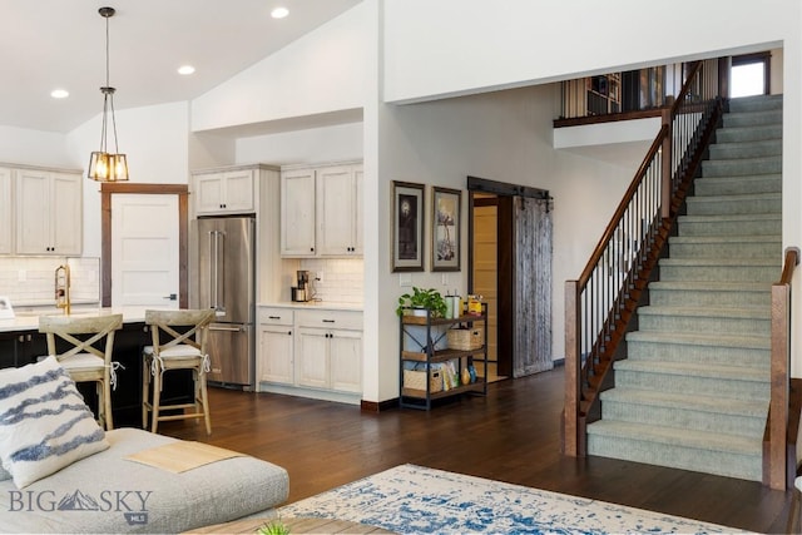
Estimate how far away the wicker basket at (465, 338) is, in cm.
746.9
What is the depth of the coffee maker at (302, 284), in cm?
812.5
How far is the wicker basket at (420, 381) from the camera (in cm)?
702.0
